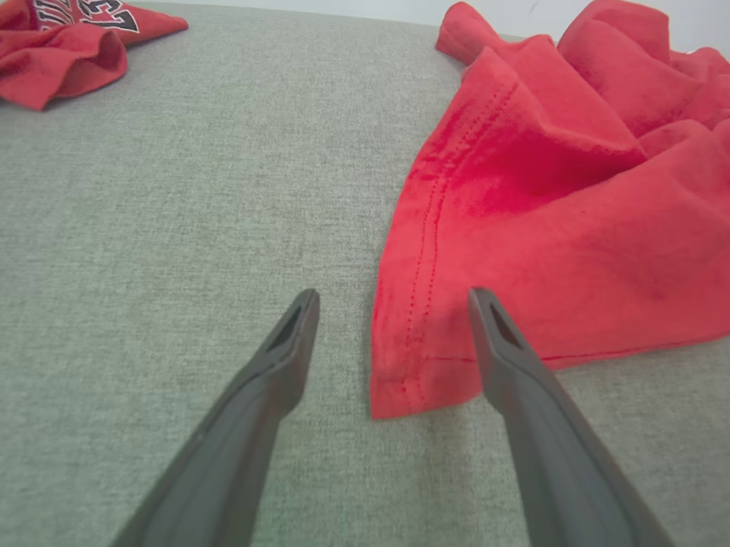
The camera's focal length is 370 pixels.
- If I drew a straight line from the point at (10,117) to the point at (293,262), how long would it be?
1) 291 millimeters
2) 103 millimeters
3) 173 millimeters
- 3
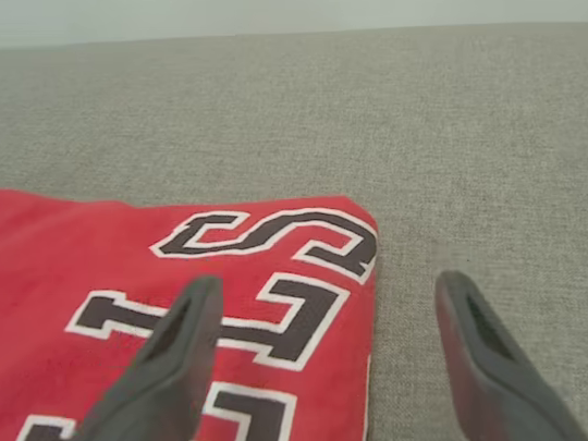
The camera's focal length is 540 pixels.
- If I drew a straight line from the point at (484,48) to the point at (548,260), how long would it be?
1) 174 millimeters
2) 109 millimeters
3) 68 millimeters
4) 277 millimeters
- 1
